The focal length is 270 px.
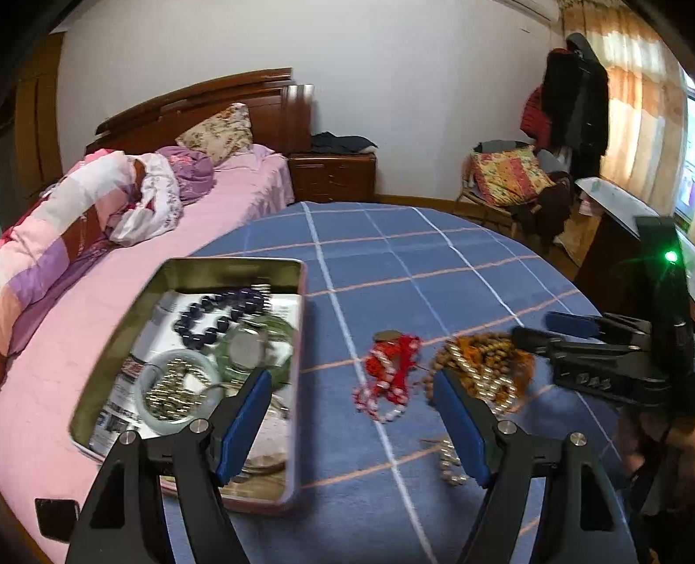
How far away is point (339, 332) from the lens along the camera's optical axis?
238 mm

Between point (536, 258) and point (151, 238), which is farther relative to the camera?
point (151, 238)

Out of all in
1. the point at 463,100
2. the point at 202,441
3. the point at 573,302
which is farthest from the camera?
the point at 463,100

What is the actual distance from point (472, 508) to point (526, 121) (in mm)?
2154

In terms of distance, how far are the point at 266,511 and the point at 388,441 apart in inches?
3.68

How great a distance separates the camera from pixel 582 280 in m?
0.936

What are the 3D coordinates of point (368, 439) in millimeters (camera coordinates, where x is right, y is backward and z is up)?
(14, -159, -105)

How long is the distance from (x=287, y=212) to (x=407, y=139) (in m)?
1.785

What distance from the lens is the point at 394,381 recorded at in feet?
0.623

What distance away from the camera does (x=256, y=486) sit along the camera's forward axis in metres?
0.121

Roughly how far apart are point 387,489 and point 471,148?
231.1 cm

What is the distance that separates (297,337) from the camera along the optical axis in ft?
0.562

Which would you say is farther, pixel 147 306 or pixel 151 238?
pixel 151 238

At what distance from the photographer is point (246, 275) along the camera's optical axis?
25.0 cm

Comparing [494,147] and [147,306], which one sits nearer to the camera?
[147,306]

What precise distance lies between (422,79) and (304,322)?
2064 mm

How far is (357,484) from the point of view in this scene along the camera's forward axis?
133mm

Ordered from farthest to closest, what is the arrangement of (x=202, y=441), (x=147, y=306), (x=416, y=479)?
(x=147, y=306), (x=416, y=479), (x=202, y=441)

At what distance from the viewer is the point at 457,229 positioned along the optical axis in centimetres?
40.4

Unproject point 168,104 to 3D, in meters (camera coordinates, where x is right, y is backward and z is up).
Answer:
(-1.295, -1.320, 1.322)

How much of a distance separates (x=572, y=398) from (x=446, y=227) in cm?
31.1

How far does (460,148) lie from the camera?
1.842 m

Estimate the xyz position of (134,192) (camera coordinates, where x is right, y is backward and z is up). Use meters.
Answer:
(-0.768, -0.715, 0.339)
